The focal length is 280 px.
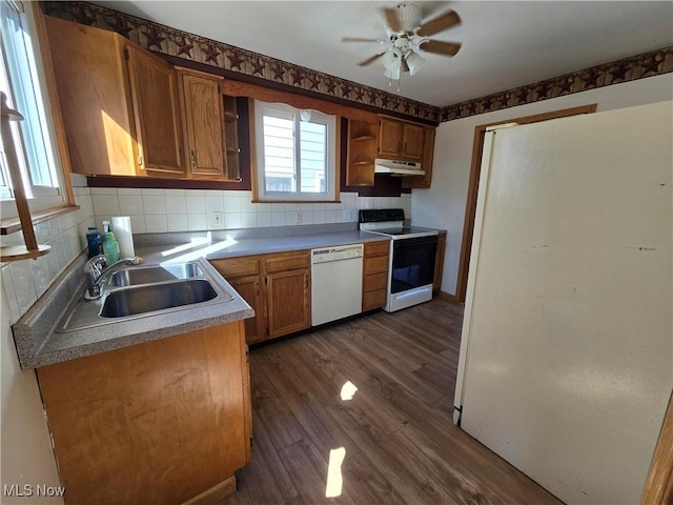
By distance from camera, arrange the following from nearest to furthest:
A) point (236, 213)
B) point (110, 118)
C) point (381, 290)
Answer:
point (110, 118) < point (236, 213) < point (381, 290)

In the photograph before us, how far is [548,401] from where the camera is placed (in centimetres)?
128

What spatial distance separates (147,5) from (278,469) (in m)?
2.77

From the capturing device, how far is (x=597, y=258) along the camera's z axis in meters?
1.09

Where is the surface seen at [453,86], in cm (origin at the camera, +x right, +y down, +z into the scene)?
(122, -172, 287)

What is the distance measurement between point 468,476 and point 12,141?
2.07 meters

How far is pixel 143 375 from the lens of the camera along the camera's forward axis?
989mm

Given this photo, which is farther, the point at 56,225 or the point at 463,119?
the point at 463,119

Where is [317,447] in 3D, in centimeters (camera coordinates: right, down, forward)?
(-11, 108, 153)

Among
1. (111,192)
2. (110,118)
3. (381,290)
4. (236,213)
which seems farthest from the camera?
(381,290)

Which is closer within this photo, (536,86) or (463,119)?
(536,86)

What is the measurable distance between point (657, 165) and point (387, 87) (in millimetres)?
2609

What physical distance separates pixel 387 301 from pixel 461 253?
46.2 inches

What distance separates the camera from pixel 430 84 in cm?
282

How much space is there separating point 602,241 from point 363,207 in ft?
8.42

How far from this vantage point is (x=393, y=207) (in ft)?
12.5

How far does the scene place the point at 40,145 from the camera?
4.28 feet

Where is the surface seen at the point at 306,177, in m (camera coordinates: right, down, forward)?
(-0.32, -0.81, 2.99)

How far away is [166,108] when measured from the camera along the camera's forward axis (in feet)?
6.18

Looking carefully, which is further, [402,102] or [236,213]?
[402,102]

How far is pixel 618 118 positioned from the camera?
1007 millimetres

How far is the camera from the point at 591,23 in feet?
5.81

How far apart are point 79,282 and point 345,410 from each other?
163 cm
